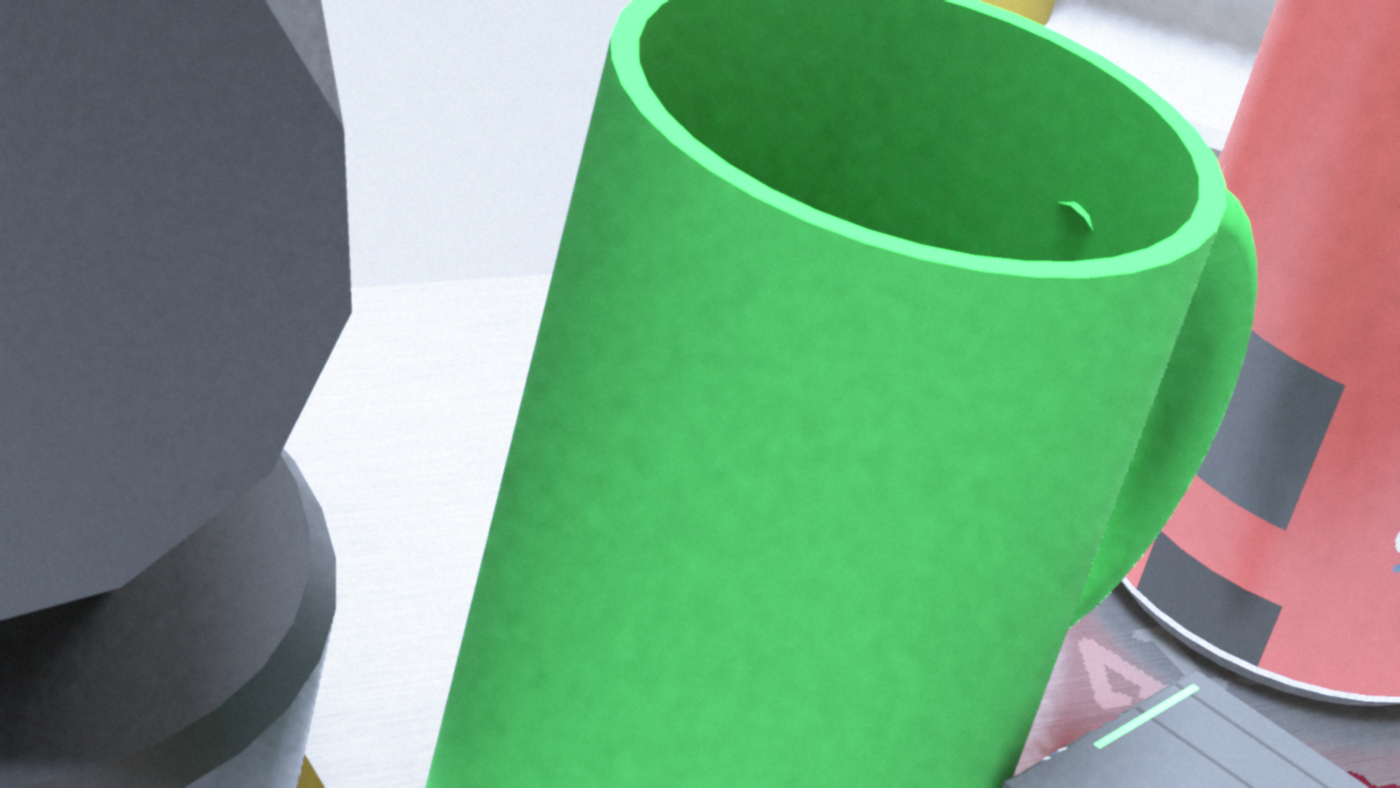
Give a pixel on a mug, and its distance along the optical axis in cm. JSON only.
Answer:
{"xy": [842, 400], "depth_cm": 31.8}

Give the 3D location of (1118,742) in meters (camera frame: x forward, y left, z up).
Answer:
(0.370, -0.050, -0.042)

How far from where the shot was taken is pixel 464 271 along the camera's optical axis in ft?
6.14

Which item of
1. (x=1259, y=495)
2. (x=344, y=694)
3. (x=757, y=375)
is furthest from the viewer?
(x=1259, y=495)

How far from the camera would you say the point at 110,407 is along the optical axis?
299 millimetres

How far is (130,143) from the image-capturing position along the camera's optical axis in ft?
0.93

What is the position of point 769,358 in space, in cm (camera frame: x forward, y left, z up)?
(31.8, -0.7, 0.4)

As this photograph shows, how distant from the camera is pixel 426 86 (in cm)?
206.7

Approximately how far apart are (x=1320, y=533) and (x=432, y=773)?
13.6cm

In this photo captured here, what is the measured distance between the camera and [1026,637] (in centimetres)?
34.6

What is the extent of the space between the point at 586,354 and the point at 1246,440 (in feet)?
0.45

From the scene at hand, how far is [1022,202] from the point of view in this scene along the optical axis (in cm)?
37.3

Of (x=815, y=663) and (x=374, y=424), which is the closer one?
(x=815, y=663)

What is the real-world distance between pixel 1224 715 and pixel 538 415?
0.10 metres

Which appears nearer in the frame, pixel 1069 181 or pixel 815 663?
pixel 815 663

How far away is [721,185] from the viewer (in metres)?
0.31

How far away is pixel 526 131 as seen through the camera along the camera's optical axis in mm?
2046
